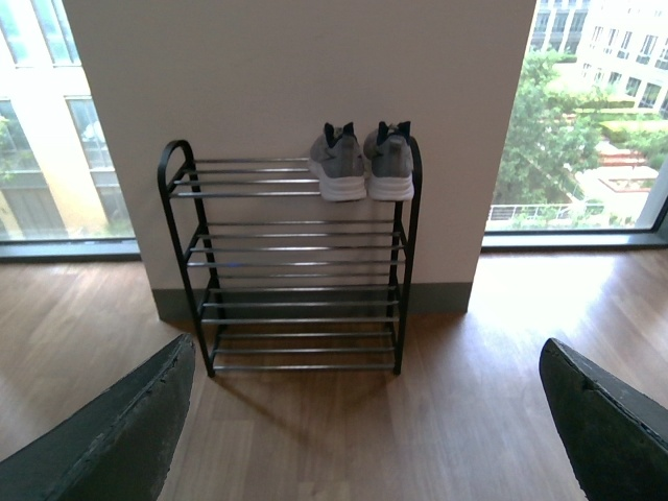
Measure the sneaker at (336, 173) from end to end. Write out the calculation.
Real size ≈ 14.0 cm
Opposite edges: (332, 126), (339, 201)
Apparent size = sqrt((339 - 332)^2 + (201 - 126)^2) = 75 px
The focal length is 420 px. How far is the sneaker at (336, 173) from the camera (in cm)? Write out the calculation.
Depth = focal length * real size / apparent size = 420 * 14.0 / 75 = 78.4 cm
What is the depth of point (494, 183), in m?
0.981
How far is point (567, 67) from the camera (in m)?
1.194
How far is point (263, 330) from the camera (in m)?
1.148
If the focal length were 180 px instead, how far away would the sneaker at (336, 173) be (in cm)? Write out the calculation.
Depth = focal length * real size / apparent size = 180 * 14.0 / 75 = 33.6 cm
